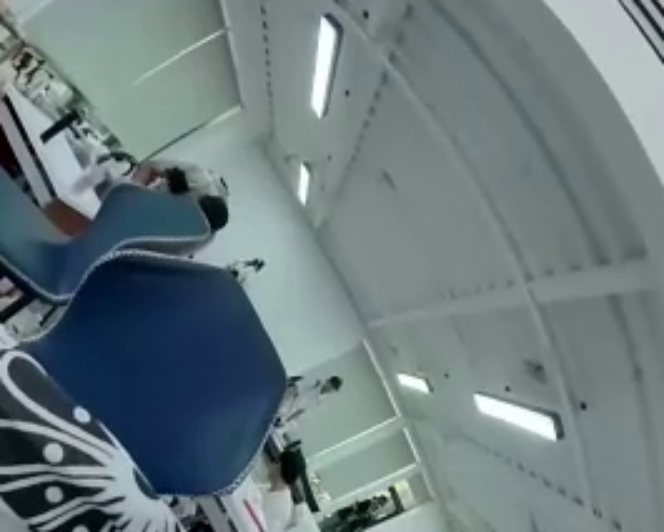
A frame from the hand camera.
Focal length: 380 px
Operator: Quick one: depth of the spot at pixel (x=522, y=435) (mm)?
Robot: about 3533 mm
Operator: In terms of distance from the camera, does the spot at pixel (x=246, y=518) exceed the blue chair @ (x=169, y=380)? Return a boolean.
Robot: true
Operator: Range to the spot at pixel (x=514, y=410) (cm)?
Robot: about 296 cm
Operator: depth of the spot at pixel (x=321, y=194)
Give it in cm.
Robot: about 563 cm
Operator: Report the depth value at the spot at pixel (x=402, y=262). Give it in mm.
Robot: about 4720 mm
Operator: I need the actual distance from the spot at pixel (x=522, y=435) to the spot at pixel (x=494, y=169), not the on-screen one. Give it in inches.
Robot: about 96 in
